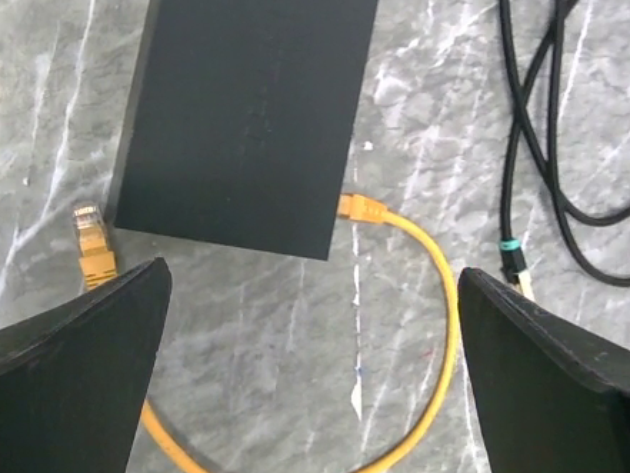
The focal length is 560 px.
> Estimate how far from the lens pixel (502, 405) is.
0.108 m
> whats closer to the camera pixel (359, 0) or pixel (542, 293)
pixel (359, 0)
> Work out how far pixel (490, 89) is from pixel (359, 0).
0.120 m
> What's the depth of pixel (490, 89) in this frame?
0.338 m
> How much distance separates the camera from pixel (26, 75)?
0.220 m
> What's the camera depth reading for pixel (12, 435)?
0.081 m
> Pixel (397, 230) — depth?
0.316 m
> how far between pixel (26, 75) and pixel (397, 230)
0.197 m
